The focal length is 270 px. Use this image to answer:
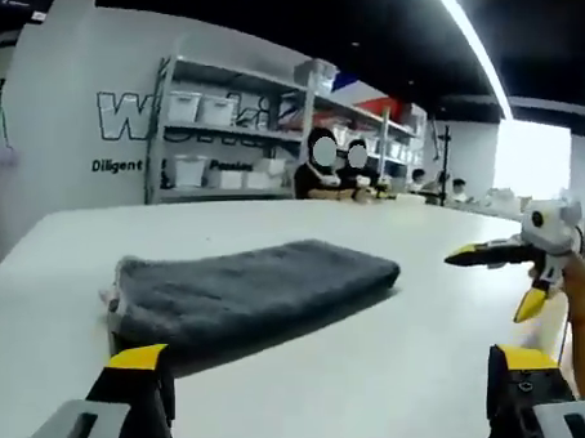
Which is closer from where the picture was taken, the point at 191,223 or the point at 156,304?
the point at 156,304

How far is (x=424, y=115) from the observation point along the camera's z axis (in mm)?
4721

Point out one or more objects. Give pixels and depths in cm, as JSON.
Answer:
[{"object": "white table", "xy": [339, 437], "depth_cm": 12.9}, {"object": "grey towel", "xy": [251, 291], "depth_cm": 26.8}]

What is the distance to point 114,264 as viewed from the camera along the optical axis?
37.1 centimetres

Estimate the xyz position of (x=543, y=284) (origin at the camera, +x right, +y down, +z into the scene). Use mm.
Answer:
(264, 68, 193)

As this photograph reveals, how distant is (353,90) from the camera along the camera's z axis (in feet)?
13.159

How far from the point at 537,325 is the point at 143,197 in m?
2.819

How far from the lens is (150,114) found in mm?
2271

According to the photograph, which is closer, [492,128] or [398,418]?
[398,418]

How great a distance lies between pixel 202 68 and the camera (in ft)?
6.857

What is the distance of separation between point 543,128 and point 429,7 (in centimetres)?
364.5

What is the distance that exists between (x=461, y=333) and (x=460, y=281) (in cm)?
18.7

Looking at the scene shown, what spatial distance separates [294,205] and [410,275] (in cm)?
85.0

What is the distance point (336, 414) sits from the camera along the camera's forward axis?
149 mm

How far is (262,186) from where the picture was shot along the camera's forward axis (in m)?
2.627

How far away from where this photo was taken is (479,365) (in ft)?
0.601

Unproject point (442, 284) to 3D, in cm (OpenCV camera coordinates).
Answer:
(24.3, 10.6, 39.0)

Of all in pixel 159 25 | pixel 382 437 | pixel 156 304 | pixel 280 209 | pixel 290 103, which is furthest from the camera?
pixel 290 103
